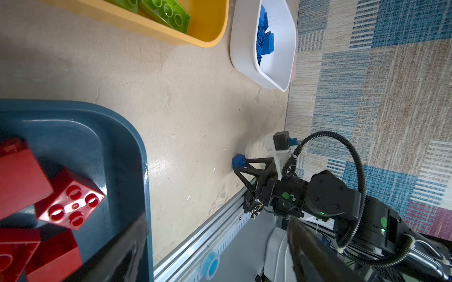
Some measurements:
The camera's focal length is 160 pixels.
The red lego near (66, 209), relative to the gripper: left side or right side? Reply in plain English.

With respect to the fingers, the red lego near (66, 209) is located on the left.

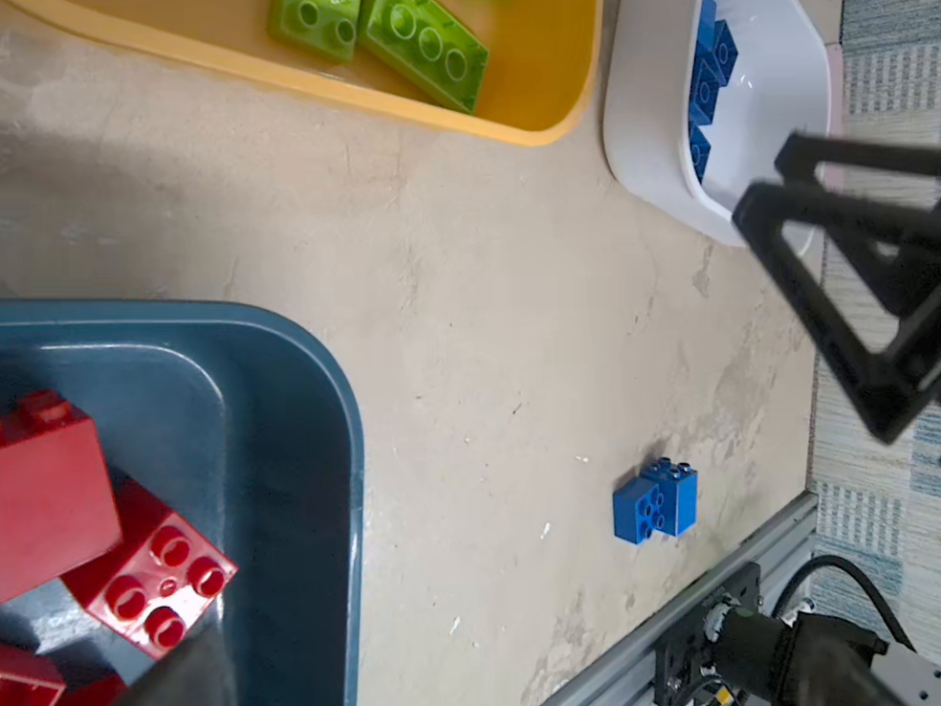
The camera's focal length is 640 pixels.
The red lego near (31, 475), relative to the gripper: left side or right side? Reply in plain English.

With respect to the fingers, the red lego near (31, 475) is located on the left.

